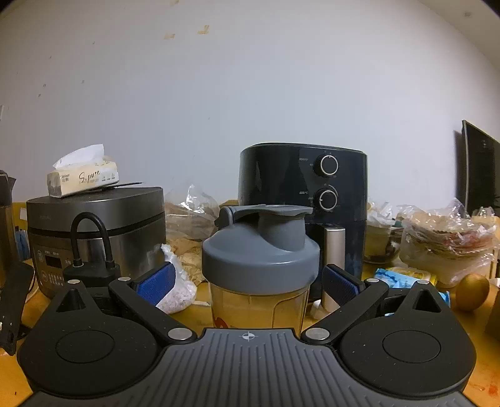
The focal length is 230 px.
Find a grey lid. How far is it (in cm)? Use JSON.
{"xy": [266, 255], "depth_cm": 14.9}
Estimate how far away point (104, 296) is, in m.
0.084
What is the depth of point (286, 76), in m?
0.769
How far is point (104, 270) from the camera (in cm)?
22.5
